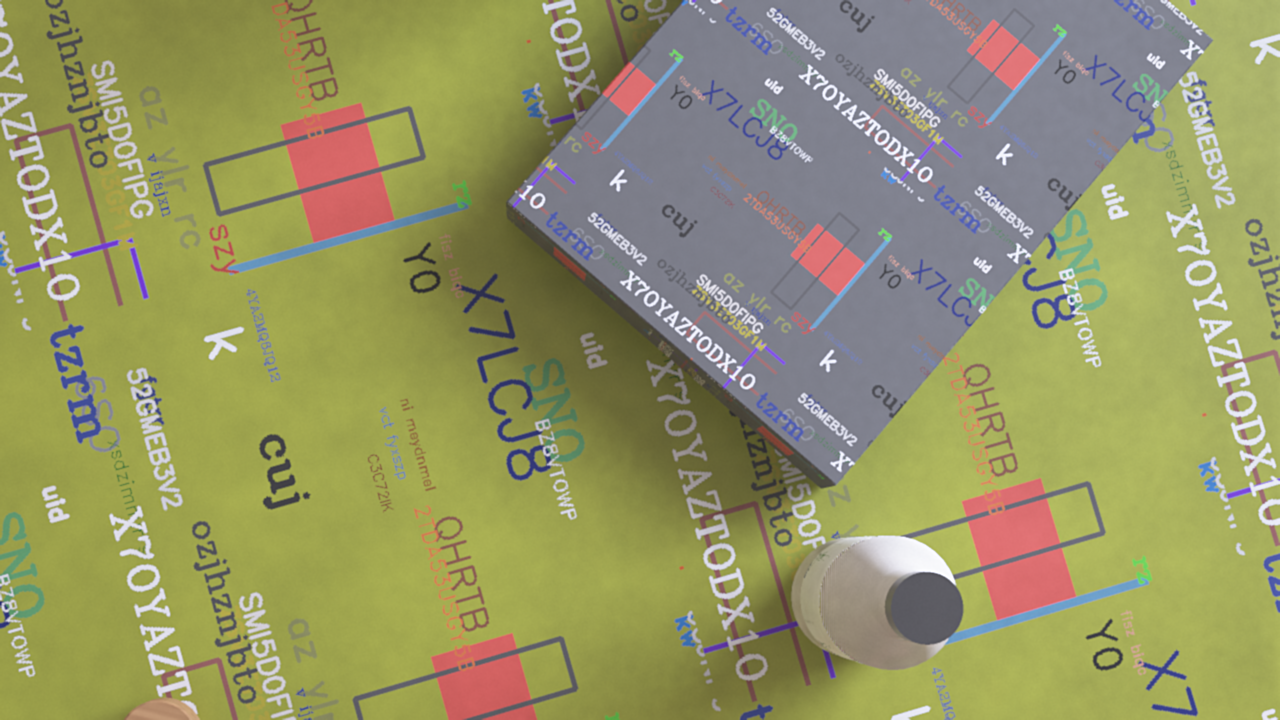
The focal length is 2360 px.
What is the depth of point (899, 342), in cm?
114.9
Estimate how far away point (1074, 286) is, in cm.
121.5
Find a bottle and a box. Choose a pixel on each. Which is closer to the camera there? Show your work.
Bottle: pixel (877, 600), depth ≈ 100.3 cm
Box: pixel (840, 187), depth ≈ 115.4 cm
Compare the depths: 100.3 < 115.4
Answer: bottle
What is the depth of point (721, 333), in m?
1.15
